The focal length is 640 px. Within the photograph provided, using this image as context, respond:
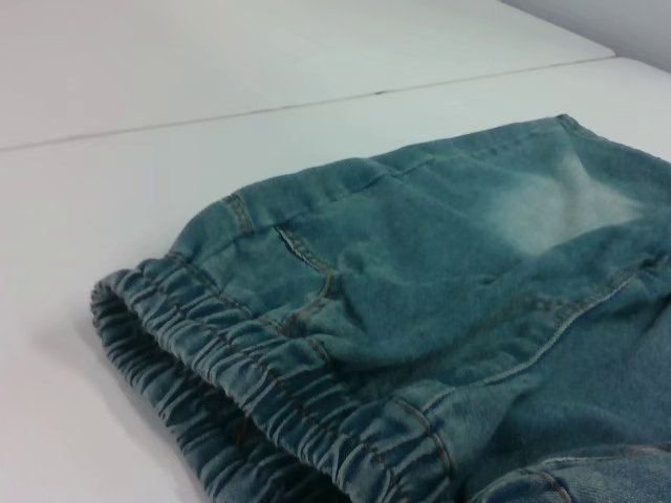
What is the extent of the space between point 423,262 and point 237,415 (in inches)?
6.25

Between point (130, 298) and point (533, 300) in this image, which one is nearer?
point (130, 298)

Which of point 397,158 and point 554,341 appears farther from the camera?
point 397,158

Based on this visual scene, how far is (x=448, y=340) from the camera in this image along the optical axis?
1.067ft

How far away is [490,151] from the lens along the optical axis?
52.2 cm

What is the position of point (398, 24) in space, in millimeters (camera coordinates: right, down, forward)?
(89, -291, 810)

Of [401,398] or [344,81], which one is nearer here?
[401,398]

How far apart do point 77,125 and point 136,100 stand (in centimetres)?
6.4

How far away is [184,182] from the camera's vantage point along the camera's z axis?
415 mm

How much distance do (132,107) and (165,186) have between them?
0.374 ft

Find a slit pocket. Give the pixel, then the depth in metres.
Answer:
(304, 249), 0.369 metres

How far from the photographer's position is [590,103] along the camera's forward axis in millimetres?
696

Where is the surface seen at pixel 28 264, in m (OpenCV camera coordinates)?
(-0.151, 0.005, 0.326)

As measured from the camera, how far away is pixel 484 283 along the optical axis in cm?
37.3

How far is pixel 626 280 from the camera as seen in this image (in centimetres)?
39.5

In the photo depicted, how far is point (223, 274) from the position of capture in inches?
13.35

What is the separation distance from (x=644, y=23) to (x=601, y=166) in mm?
495

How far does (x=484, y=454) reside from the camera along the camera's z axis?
0.28m
